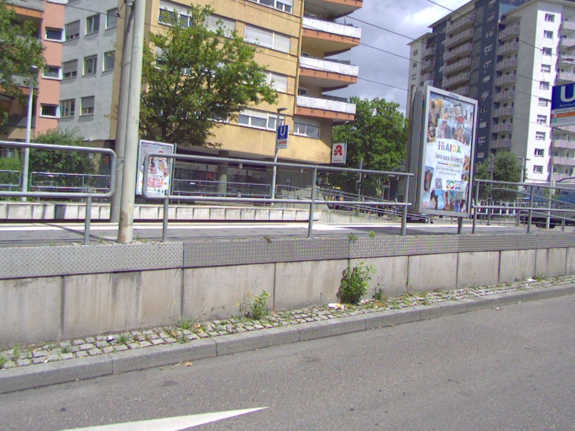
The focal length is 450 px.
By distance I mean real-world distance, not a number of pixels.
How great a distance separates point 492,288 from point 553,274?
250cm

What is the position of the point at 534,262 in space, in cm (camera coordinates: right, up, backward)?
(465, -85, -919)

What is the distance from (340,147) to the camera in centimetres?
3451

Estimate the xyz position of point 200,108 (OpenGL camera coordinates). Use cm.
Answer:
(-492, 583, -2486)

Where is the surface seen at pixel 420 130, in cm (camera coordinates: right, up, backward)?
(197, 123, -698)

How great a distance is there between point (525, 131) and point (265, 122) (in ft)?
213

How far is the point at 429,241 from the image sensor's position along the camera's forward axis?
713 cm

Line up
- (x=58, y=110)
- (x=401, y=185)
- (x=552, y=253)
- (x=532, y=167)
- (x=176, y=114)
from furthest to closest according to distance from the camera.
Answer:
(x=532, y=167)
(x=58, y=110)
(x=176, y=114)
(x=552, y=253)
(x=401, y=185)

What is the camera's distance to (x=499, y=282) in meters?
8.07

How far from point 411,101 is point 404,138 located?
55 centimetres

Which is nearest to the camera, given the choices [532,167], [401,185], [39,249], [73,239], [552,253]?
[39,249]

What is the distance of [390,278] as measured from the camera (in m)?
6.67

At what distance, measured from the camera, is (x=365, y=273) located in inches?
244

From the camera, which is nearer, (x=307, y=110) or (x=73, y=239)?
(x=73, y=239)

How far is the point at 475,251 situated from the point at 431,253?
3.75 ft

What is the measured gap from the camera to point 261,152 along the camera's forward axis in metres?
32.3

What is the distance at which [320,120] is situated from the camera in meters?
34.6

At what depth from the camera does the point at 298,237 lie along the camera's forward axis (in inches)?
221

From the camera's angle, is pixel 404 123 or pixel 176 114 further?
pixel 176 114

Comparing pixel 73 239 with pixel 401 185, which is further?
pixel 401 185

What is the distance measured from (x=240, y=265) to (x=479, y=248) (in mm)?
4761

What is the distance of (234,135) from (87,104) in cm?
1074

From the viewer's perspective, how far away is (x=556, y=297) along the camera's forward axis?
782cm
